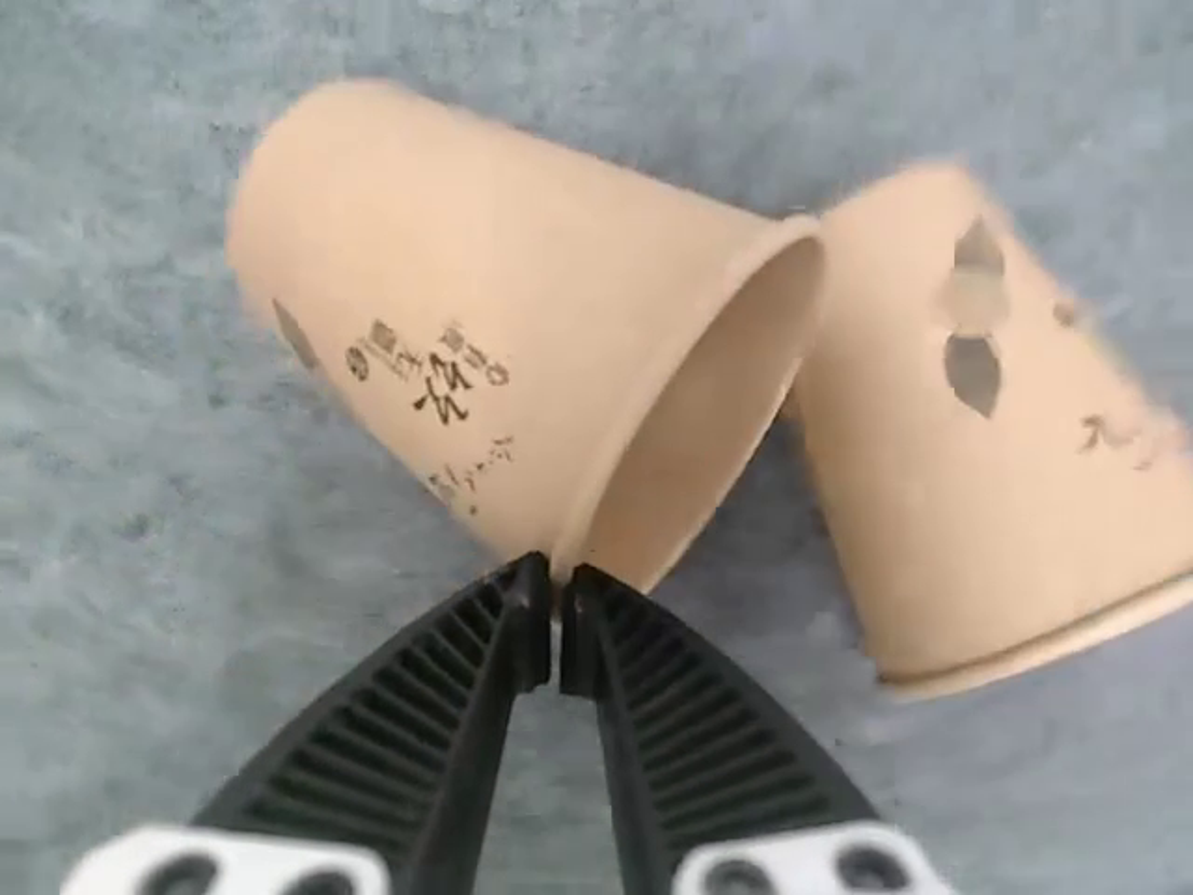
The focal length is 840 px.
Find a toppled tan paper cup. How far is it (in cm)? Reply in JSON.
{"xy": [1003, 483], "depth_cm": 15.4}
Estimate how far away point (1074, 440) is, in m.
0.152
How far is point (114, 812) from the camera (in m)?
0.164
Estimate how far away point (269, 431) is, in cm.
18.5
